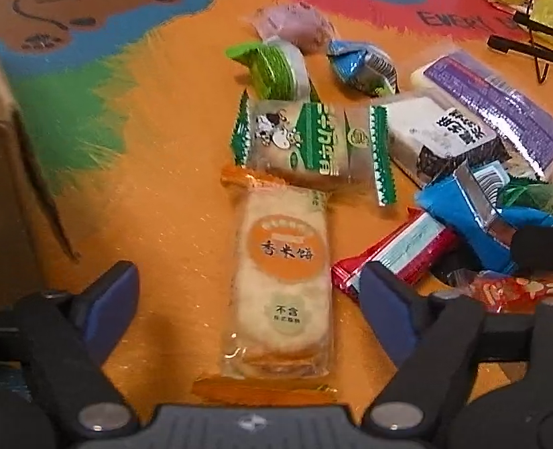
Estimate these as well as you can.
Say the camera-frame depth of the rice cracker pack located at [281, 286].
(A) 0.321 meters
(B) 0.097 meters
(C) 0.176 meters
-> C
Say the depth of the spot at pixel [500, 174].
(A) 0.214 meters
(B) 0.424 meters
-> A
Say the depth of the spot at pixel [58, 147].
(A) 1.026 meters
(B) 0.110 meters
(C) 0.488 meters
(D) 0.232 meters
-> D
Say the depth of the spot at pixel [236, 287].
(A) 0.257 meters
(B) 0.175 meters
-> B
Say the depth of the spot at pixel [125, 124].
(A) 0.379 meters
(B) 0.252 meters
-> B
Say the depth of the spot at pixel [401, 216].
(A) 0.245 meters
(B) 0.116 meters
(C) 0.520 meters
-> A
